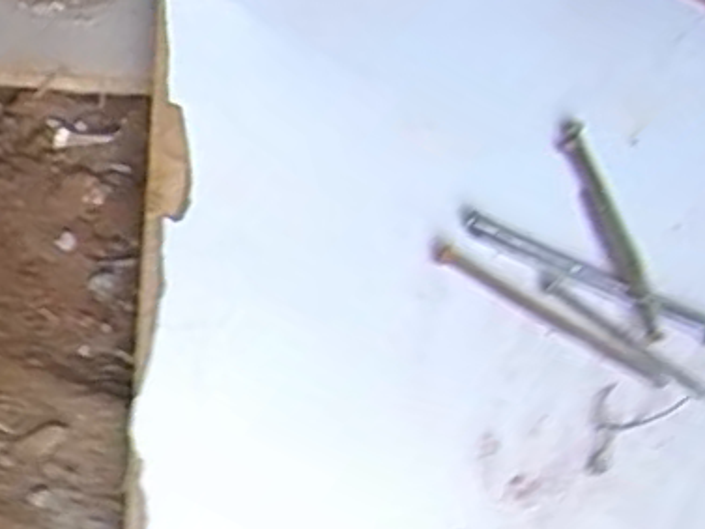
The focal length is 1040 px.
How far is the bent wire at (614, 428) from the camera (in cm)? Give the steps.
Edges: (593, 474), (689, 395)
True size ≈ 4.6 cm
Apparent size = √((689 − 593)² + (474 − 395)²) = 124 px
Depth = focal length × true size / apparent size = 1040 × 4.6 / 124 = 38.6 cm
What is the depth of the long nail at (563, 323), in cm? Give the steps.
Edges: (431, 246), (667, 380)
True size ≈ 10.7 cm
Apparent size = √((667 − 431)² + (380 − 246)²) = 271 px
Depth = focal length × true size / apparent size = 1040 × 10.7 / 271 = 41.1 cm
